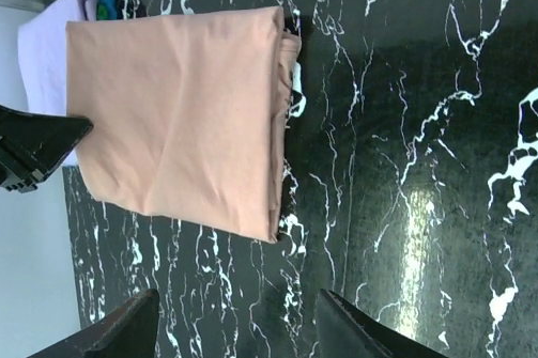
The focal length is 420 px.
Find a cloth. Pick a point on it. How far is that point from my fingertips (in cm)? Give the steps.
Where the fingertips would meet: at (235, 296), depth ≈ 14.9 cm
Cloth: at (185, 97), depth ≈ 40.9 cm
Ahead = object depth − fingertip depth = 40.9 − 14.9 = 26.0 cm
Right of the fingertips ≈ -5.2 cm
Down from the fingertips ≈ -16.1 cm
Total distance = √(ahead² + right² + down²) = √(26.0² + (-5.2)² + (-16.1)²) = 31.0 cm
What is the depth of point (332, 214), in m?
0.380
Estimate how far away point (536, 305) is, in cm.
28.0
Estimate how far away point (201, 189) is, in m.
0.437
